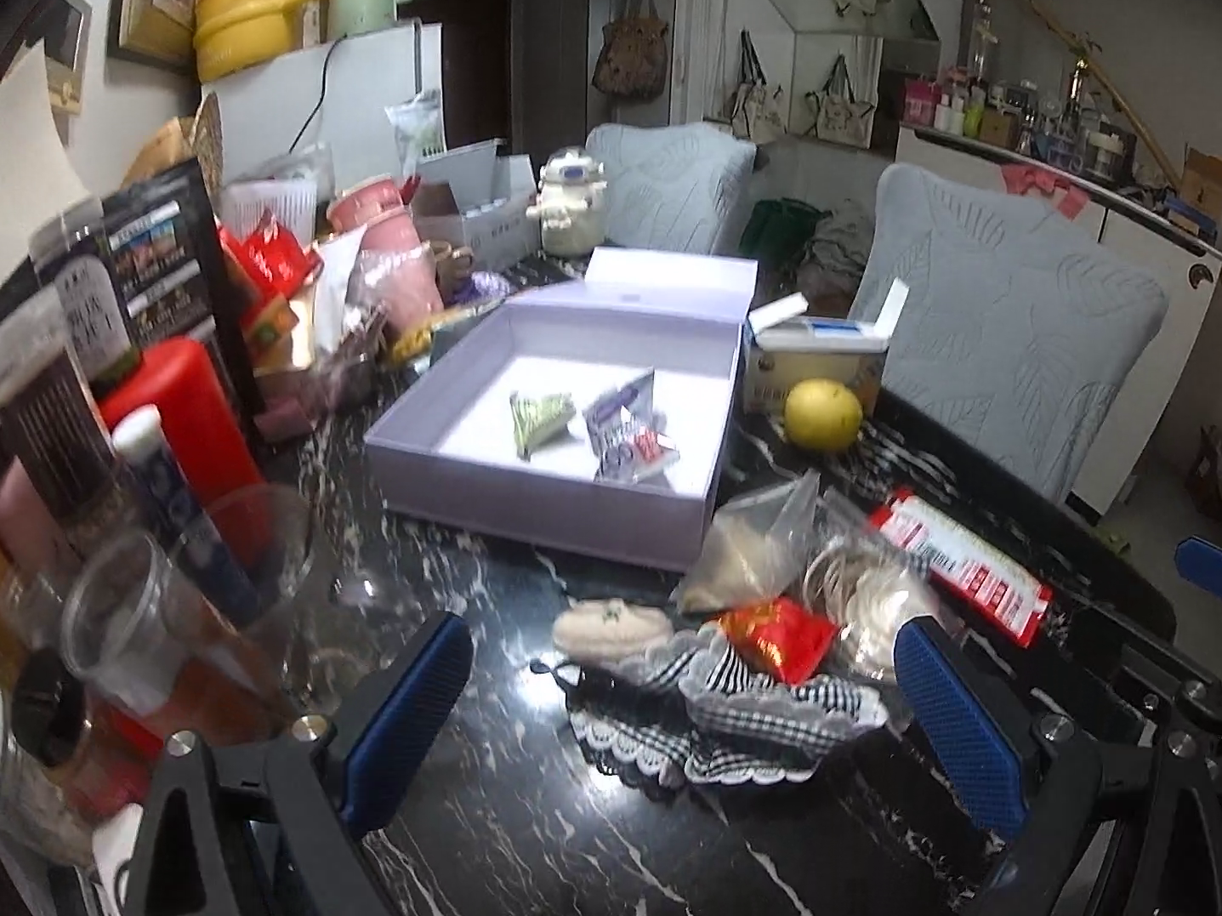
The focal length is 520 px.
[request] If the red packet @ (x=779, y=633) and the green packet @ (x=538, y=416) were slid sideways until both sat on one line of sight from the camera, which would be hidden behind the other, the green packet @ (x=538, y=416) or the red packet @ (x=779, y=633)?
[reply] the green packet
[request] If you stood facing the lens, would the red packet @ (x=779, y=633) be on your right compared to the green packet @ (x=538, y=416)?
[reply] no
